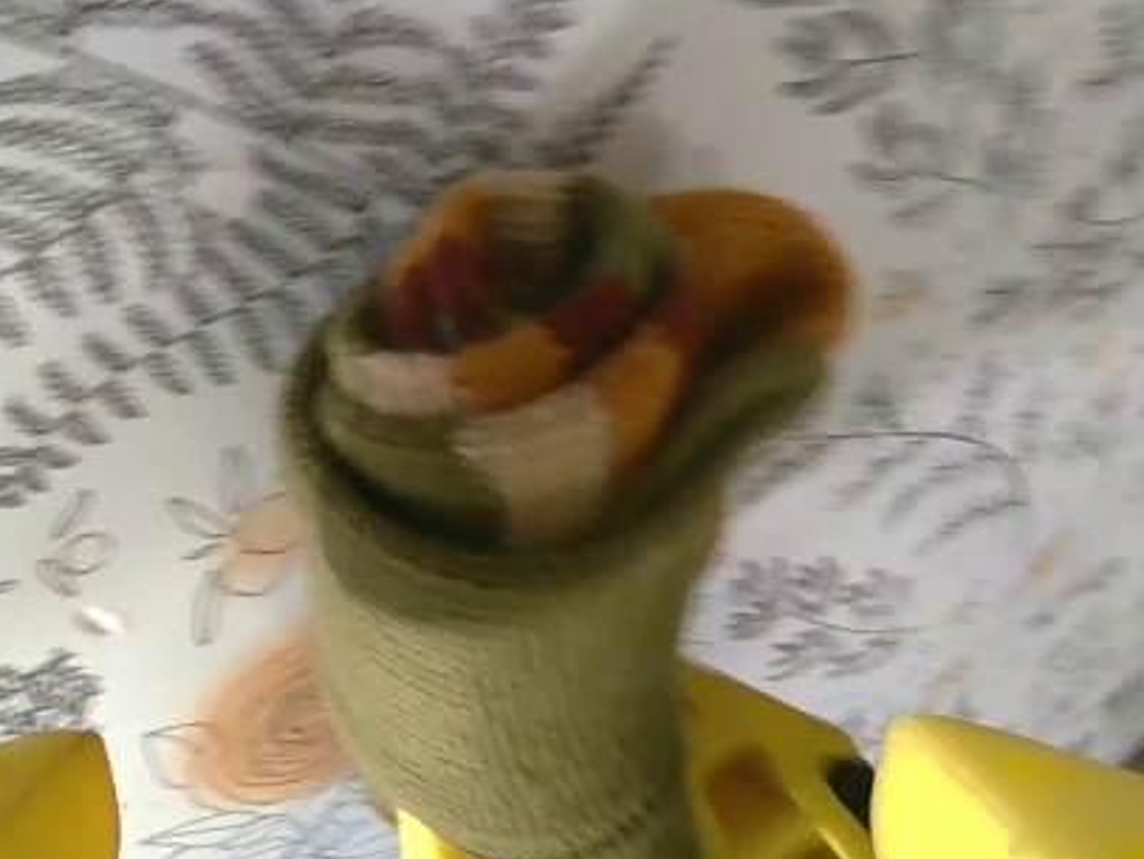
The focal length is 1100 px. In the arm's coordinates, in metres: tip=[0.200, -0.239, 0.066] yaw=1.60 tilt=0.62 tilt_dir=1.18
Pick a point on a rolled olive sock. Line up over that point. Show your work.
Rolled olive sock: pixel (535, 546)
Spot straight below the gripper: (393, 640)
Offset right in the image: about 0.013 m
Offset up in the image: about 0.010 m
Image right, in the arm's axes = (cos(yaw), sin(yaw)) = (cos(1.60), sin(1.60)) = (-0.029, 1.000)
Image up, in the arm's axes = (-sin(yaw), cos(yaw)) = (-1.000, -0.029)
Move = offset right * image right + offset up * image up = 0.013 * (-0.029, 1.000) + 0.010 * (-1.000, -0.029) = (-0.010, 0.013) m
New position = tip + move = (0.200, -0.239) + (-0.010, 0.013) = (0.190, -0.226) m
Distance to move = sqrt((-0.010)^2 + 0.013^2) = 0.016 m
Lined up to begin with (within 0.02 m)? 0.016 < 0.02, so yes
